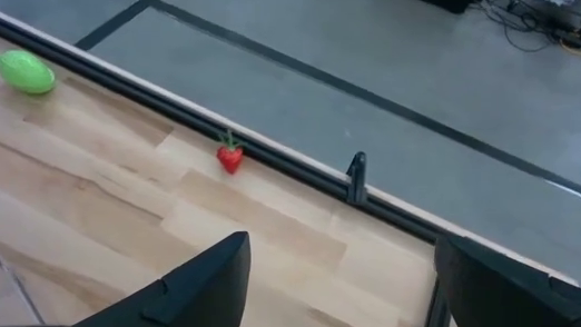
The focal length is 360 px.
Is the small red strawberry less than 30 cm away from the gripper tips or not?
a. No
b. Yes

a

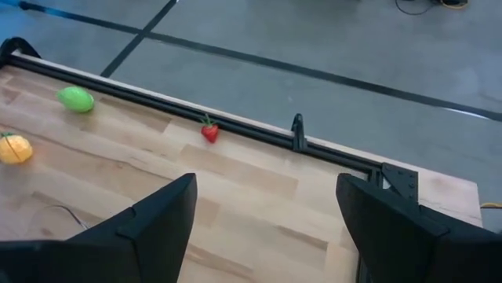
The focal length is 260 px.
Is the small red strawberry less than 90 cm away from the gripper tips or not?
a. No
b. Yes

b

